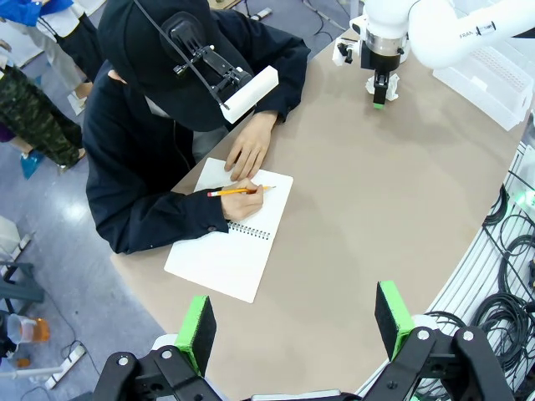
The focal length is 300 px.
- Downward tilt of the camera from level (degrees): 70
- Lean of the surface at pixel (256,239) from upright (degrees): 90
